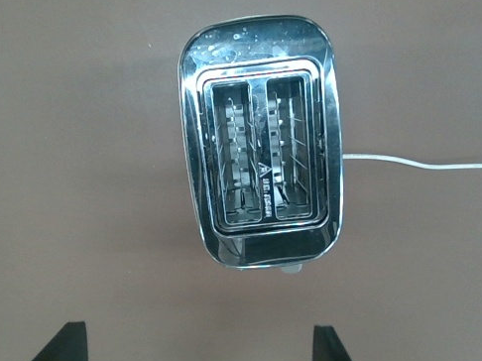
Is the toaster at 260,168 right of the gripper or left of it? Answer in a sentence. Relative to the end effector, the toaster at 260,168 falls on the right.
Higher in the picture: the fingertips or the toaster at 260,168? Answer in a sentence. The toaster at 260,168 is higher in the picture.
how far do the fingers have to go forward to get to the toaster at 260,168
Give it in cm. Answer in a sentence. The forward distance from the fingertips along the approach axis to the toaster at 260,168 is 22.7 cm.
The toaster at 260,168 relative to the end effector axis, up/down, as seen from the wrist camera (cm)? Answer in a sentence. Relative to where the jaws point in the wrist view, the toaster at 260,168 is 6.0 cm up.
